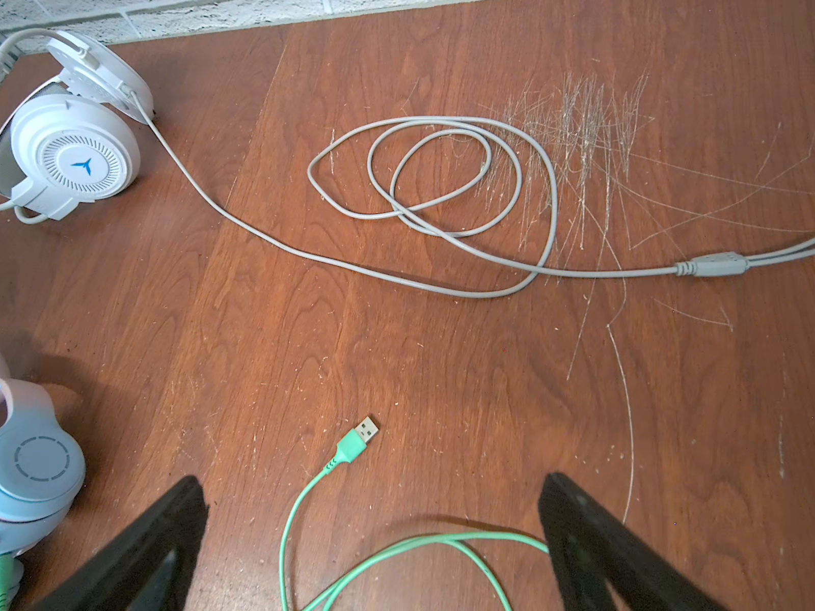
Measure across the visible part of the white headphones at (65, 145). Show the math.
Real size ≈ 18.0 cm
Edge pixels: (45, 219), (95, 40)
Size in pixels = √((95 − 45)² + (219 − 40)²) = 186 px
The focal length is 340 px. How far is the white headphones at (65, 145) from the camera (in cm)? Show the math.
Depth = focal length × real size / size in pixels = 340 × 18.0 / 186 = 32.9 cm
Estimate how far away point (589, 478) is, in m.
0.203
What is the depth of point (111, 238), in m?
0.370
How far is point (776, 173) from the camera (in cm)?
23.3
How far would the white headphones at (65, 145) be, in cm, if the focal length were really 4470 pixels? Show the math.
Depth = focal length × real size / size in pixels = 4470 × 18.0 / 186 = 432.6 cm
